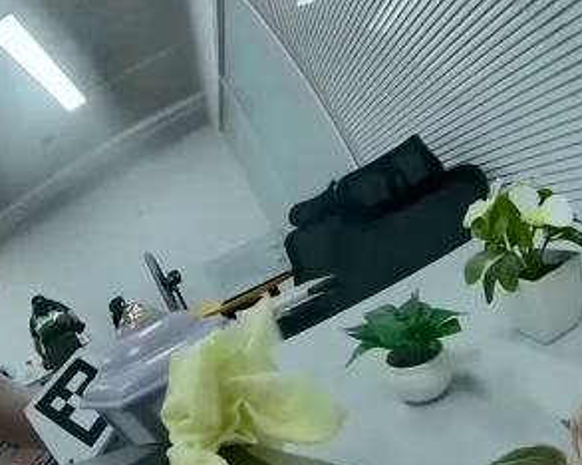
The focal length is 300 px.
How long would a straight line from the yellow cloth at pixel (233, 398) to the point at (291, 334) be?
1.04m.

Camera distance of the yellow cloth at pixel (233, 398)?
0.09m.

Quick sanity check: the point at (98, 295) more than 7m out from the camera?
No.

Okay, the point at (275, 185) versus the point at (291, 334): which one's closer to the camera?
The point at (291, 334).

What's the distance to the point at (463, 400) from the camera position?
0.23m.

